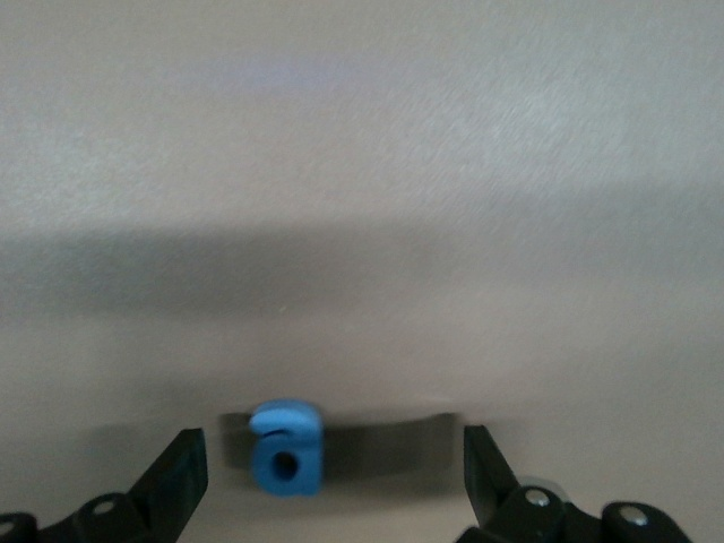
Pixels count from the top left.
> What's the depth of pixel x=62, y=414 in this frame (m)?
About 0.15 m.
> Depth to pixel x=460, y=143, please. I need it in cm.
About 14 cm.
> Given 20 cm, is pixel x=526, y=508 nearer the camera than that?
Yes.
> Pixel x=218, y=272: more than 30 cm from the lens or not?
No.
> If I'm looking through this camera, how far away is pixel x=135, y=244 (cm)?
About 14 cm.
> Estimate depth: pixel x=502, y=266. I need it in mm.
About 146 mm.
